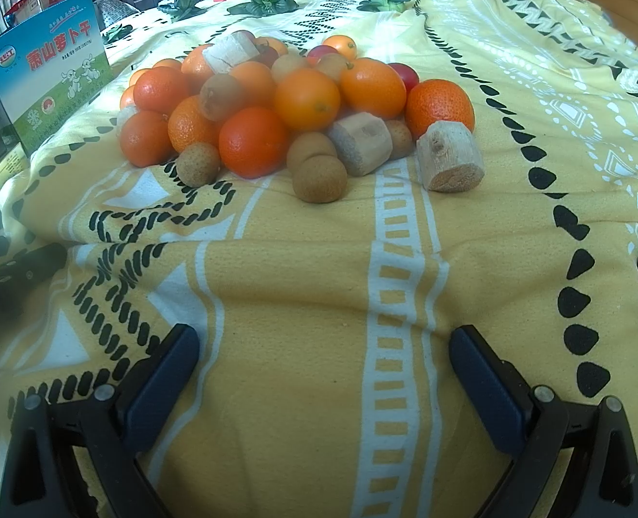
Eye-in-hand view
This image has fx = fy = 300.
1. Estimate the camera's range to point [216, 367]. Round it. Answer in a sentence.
Point [216, 367] sits 9 cm from the camera.
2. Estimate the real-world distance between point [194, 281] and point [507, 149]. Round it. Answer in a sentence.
The real-world distance between point [194, 281] and point [507, 149] is approximately 17 cm.
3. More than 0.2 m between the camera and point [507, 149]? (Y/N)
N
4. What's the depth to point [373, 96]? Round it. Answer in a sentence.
In camera coordinates, point [373, 96] has a depth of 14 cm.
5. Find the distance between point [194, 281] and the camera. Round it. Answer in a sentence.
In this image, the depth of point [194, 281] is roughly 10 cm.
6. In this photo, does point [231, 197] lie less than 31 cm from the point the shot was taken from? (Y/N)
Y
